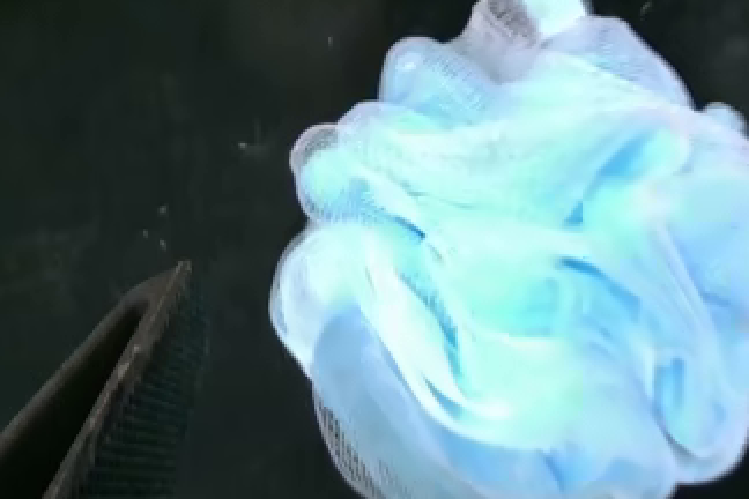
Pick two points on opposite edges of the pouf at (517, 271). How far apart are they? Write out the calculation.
Physical size ~ 13.0 cm
Opposite edges: (361, 104), (713, 481)
Apparent size = sqrt((713 - 361)**2 + (481 - 104)**2) = 516 px
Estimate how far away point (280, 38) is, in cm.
23.8
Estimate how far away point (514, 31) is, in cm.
17.7
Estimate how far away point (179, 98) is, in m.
0.240
